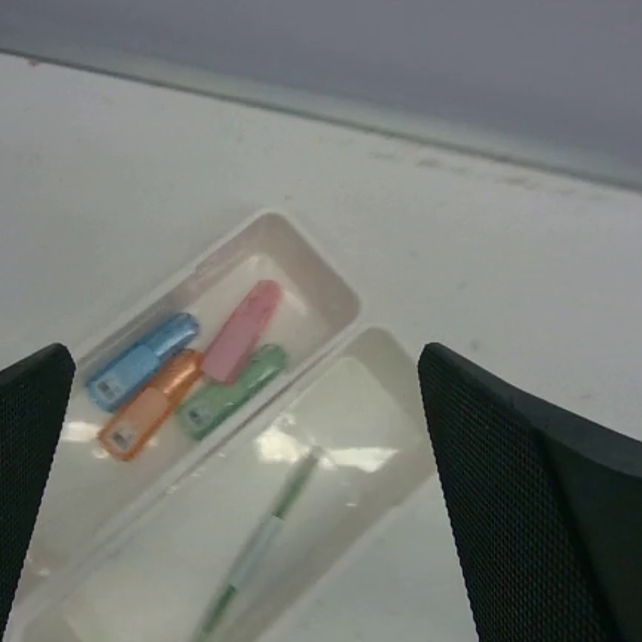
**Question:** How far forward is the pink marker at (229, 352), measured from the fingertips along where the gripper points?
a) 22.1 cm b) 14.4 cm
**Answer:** b)

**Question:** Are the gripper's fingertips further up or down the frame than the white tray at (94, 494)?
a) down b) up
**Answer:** b)

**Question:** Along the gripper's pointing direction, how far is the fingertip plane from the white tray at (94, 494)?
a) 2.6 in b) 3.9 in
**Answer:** a)

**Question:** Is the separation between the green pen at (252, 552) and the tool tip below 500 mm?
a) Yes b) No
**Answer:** a)

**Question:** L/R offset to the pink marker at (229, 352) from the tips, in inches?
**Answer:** 0.7 in to the left

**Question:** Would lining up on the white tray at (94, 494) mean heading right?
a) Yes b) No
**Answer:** b)

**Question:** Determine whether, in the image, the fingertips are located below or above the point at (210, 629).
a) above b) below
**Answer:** a)

